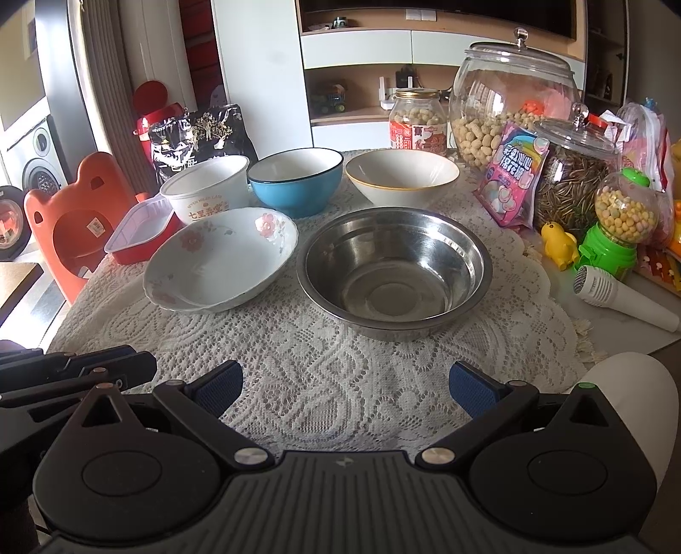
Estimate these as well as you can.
Camera directions only: what left/right, up/down and forward/back move takes the white bowl at (216,264) to the steel bowl at (396,274)? [centimetres] Count right and up and forward as positive. Format: JSON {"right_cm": 21.5, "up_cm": -1.5, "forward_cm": -4.8}
Is the steel bowl at (396,274) narrower than 40 cm or not? Format: JSON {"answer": true}
